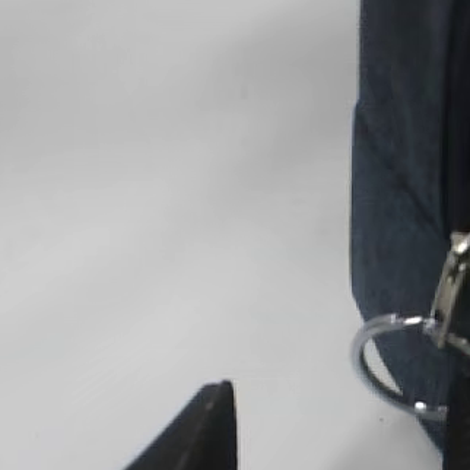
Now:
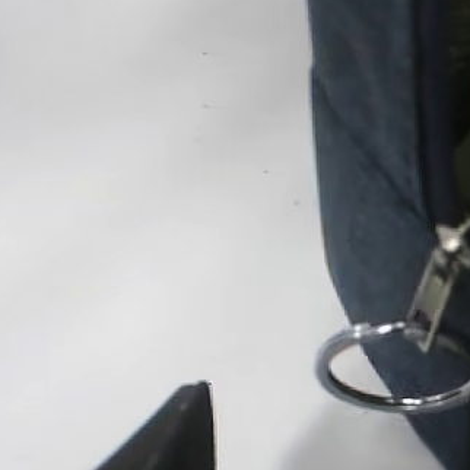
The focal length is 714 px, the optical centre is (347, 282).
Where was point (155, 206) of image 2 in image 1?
[184, 232]
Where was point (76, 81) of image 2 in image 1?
[111, 118]
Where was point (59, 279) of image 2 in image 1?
[95, 297]
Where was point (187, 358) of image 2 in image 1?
[213, 369]
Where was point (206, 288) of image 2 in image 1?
[231, 307]
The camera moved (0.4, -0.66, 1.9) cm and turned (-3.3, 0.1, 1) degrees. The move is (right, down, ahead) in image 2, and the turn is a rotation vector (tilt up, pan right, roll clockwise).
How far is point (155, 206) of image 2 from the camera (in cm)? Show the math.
Match in image 1: (184, 232)
Lens distortion: small
Corrected for the turn = (184, 232) rotated by (3.3, -0.1, -1) degrees = (181, 193)
Parallax in x = 181 - 155 = 26 px
Pixels from centre = 181 - 347 = -166 px
Depth = (focal length * move right - pixels from centre * move ahead) / parallax = (714 * 0.4 - (-166) * 1.9) / 26 = (285.6 - (-315.4)) / 26 = 601 / 26 = 23.1 cm
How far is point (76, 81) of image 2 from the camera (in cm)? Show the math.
Match in image 1: (111, 118)
Lens distortion: small
Corrected for the turn = (111, 118) rotated by (3.3, -0.1, -1) degrees = (103, 78)
Parallax in x = 103 - 76 = 27 px
Pixels from centre = 103 - 347 = -244 px
Depth = (focal length * move right - pixels from centre * move ahead) / parallax = (714 * 0.4 - (-244) * 1.9) / 27 = (285.6 - (-463.6)) / 27 = 749.2 / 27 = 27.7 cm
